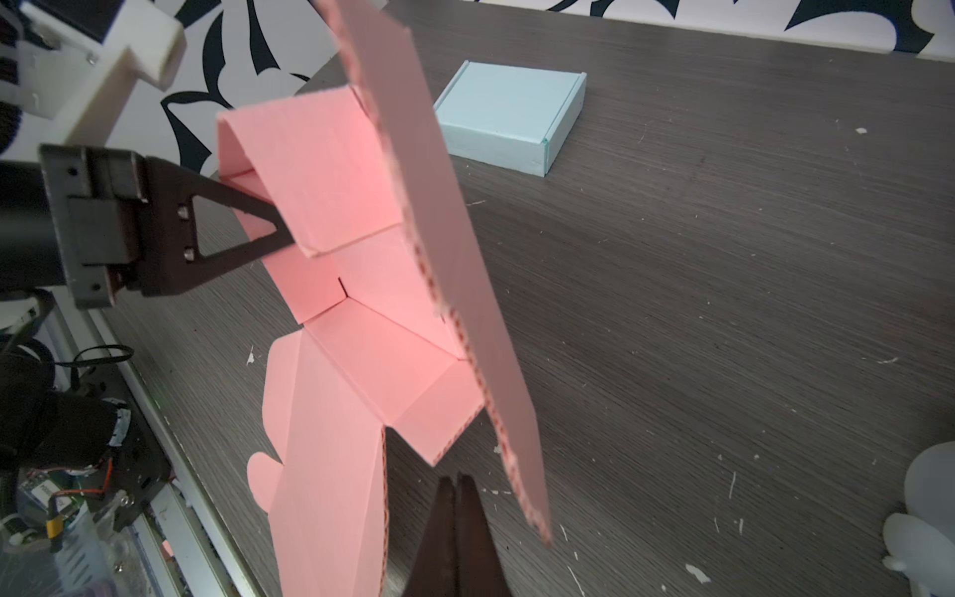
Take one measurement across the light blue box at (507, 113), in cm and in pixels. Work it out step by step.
Physical span ≈ 11.5 cm
Edges: (502, 166), (513, 66)
Span in the image = √((513 − 502)² + (166 − 66)²) = 101 px
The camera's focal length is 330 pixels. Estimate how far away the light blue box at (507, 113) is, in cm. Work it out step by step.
Depth = focal length × physical span / span in the image = 330 × 11.5 / 101 = 37.6 cm
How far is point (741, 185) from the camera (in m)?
0.31
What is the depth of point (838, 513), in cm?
20.2
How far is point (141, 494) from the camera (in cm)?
31.2
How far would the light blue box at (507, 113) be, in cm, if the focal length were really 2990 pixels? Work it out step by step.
Depth = focal length × physical span / span in the image = 2990 × 11.5 / 101 = 340.4 cm
